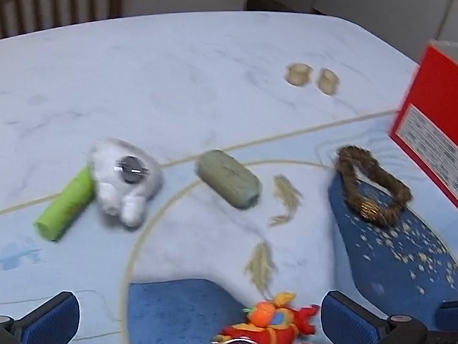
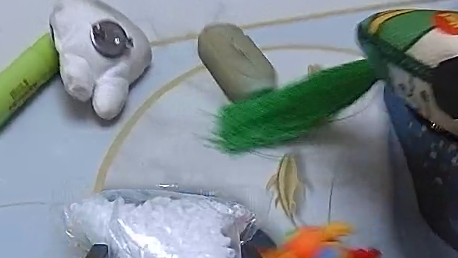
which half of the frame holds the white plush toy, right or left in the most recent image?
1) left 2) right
1
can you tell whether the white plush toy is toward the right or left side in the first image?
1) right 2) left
2
